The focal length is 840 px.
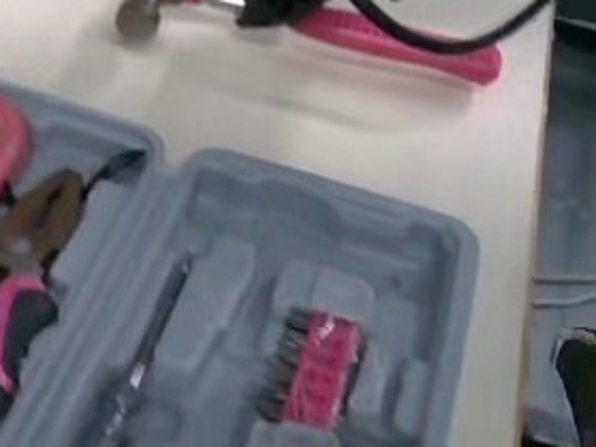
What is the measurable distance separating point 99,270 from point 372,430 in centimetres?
10.8

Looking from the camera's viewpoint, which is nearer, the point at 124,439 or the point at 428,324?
the point at 124,439

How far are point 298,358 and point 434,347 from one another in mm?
49

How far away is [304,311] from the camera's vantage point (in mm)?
301

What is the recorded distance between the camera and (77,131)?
0.343 m

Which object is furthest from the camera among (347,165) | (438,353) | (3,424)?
(347,165)

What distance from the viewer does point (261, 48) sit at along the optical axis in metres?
0.420

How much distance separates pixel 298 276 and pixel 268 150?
8.1cm

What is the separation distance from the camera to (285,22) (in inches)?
16.36

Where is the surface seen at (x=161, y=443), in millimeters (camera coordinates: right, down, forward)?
(-43, 70, 263)

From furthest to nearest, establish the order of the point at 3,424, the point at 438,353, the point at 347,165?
the point at 347,165 > the point at 438,353 > the point at 3,424

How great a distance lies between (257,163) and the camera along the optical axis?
13.57 inches

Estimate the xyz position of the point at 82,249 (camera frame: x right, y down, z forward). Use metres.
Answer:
(-0.078, 0.009, 0.302)

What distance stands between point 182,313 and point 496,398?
0.115 meters

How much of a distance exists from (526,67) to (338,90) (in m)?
0.103

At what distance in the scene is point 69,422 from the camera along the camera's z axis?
9.97 inches

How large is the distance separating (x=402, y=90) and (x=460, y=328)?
0.486 ft

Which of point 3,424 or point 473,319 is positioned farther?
point 473,319

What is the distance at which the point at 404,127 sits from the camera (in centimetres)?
39.6

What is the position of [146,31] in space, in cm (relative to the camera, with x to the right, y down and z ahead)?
(-7.3, -9.3, 41.0)

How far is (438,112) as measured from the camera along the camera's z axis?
16.06 inches

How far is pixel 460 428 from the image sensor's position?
0.955 feet
